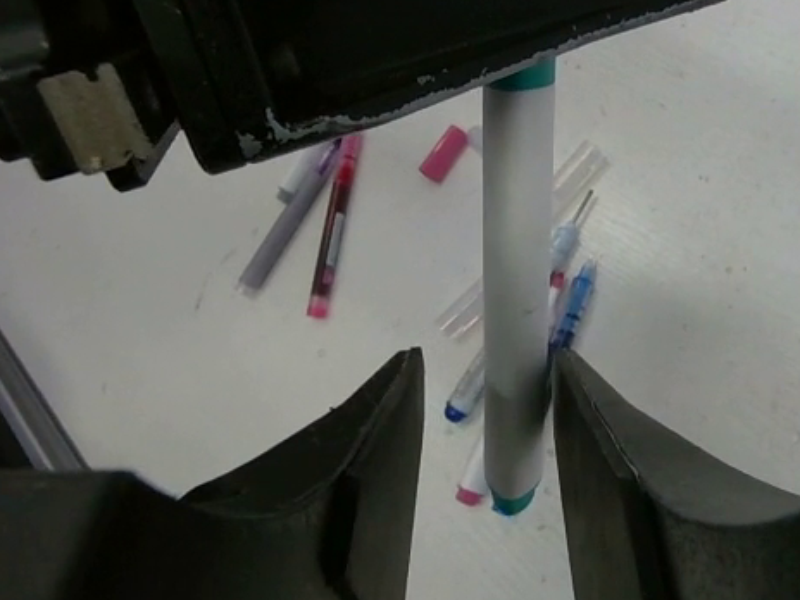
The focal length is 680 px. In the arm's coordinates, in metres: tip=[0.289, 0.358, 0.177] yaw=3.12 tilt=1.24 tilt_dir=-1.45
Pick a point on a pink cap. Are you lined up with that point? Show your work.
Pink cap: pixel (452, 143)
Going straight down, the gripper lands at: (485, 339)
Gap right in the picture ≈ -0.082 m
Gap up in the picture ≈ 0.141 m
Picture right, in the arm's axes = (cos(yaw), sin(yaw)) = (cos(3.12), sin(3.12)) = (-1.000, 0.022)
Picture up, in the arm's axes = (-sin(yaw), cos(yaw)) = (-0.022, -1.000)
Move = gap right × picture right + gap up × picture up = -0.082 × (-1.000, 0.022) + 0.141 × (-0.022, -1.000) = (0.079, -0.143) m
New position = tip + move = (0.289, 0.358) + (0.079, -0.143) = (0.368, 0.215) m
Length of the move = √(0.079² + (-0.143)²) = 0.163 m
Lined up (within 0.02 m)? 0.163 ≥ 0.02, so no
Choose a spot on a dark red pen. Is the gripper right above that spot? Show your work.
Dark red pen: pixel (349, 168)
Going straight down, the gripper lands at: (485, 339)
Gap right in the picture ≈ -0.146 m
Gap up in the picture ≈ 0.140 m
Picture right, in the arm's axes = (cos(yaw), sin(yaw)) = (cos(3.12), sin(3.12)) = (-1.000, 0.022)
Picture up, in the arm's axes = (-sin(yaw), cos(yaw)) = (-0.022, -1.000)
Move = gap right × picture right + gap up × picture up = -0.146 × (-1.000, 0.022) + 0.140 × (-0.022, -1.000) = (0.143, -0.143) m
New position = tip + move = (0.289, 0.358) + (0.143, -0.143) = (0.432, 0.215) m
Length of the move = √(0.143² + (-0.143)²) = 0.202 m
Lined up (within 0.02 m)? 0.202 ≥ 0.02, so no
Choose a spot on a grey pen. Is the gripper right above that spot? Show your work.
Grey pen: pixel (254, 276)
Going straight down, the gripper lands at: (485, 339)
Gap right in the picture ≈ -0.203 m
Gap up in the picture ≈ 0.083 m
Picture right, in the arm's axes = (cos(yaw), sin(yaw)) = (cos(3.12), sin(3.12)) = (-1.000, 0.022)
Picture up, in the arm's axes = (-sin(yaw), cos(yaw)) = (-0.022, -1.000)
Move = gap right × picture right + gap up × picture up = -0.203 × (-1.000, 0.022) + 0.083 × (-0.022, -1.000) = (0.201, -0.087) m
New position = tip + move = (0.289, 0.358) + (0.201, -0.087) = (0.490, 0.271) m
Length of the move = √(0.201² + (-0.087)²) = 0.219 m
Lined up (within 0.02 m)? 0.219 ≥ 0.02, so no
